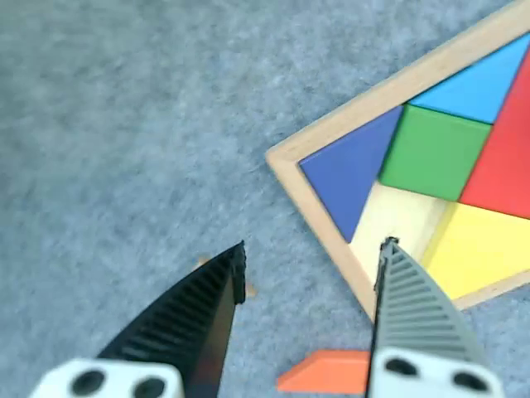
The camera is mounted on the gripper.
Measure the width of the green square at 436,145 from the image. Report lengths in centimetres. -> 3.5 centimeters
what depth is the green square at 436,145 at
Report lengths in centimetres. -> 15.5 centimeters
How far away does the blue triangle at 341,172 sit from the point where this was shot, in centimetres? -> 16.1 centimeters
